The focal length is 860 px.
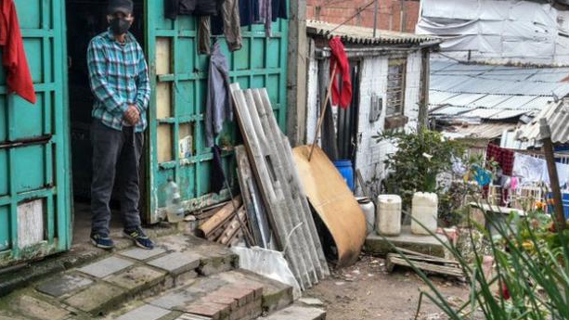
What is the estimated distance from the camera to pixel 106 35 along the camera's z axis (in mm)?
7345

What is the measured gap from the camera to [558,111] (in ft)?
53.3

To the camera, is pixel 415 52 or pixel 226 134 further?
pixel 415 52

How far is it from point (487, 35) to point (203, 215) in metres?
21.5

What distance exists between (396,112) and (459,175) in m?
1.94

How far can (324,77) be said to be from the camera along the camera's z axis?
37.1 ft

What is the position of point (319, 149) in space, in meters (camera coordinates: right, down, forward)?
(0.44, -0.13, 10.79)

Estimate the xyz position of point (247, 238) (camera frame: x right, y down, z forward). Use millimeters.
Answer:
(-398, 847, 9240)

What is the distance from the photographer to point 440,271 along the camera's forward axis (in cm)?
996

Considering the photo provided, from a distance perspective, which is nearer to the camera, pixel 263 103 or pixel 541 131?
pixel 541 131

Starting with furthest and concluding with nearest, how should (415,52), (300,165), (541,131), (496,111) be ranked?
(496,111)
(415,52)
(300,165)
(541,131)

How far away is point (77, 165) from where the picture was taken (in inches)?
361

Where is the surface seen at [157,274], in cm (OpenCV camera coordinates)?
(-108, 97, 731)

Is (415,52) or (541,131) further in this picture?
(415,52)

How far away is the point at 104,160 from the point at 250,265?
204cm

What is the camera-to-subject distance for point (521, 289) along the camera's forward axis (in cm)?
316

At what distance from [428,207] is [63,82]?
5.65 metres

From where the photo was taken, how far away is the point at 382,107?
44.5 ft

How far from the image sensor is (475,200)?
11.1 feet

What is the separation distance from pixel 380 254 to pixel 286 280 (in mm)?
2309

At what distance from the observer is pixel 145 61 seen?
7.71m

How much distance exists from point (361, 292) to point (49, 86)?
418 cm

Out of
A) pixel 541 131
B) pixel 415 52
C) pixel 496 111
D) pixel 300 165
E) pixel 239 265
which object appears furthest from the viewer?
pixel 496 111
